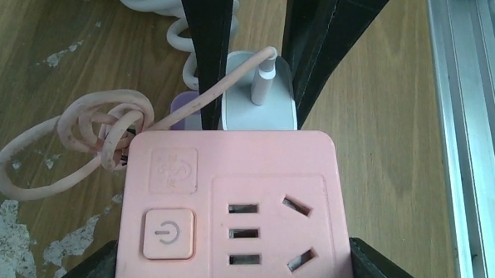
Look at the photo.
**Question:** In 'the metal rail located at <460, 148> is ___ the camera than the cube located at <232, 223>', which phrase, farther from or closer to, would make the sentence right?
**Answer:** Farther from

**Question:** Turned upside down by a half turn, would the image show the metal rail located at <460, 148> in its right half?
**Answer:** No

**Question:** To bring the metal rail located at <460, 148> horizontally closer to the cube located at <232, 223>, is moving it rightward in the image the wrong way?
**Answer:** Yes

**Question:** With one ping from a sonar on the camera, would it pick up the echo off the metal rail located at <460, 148> after the one off the cube located at <232, 223>?
**Answer:** Yes

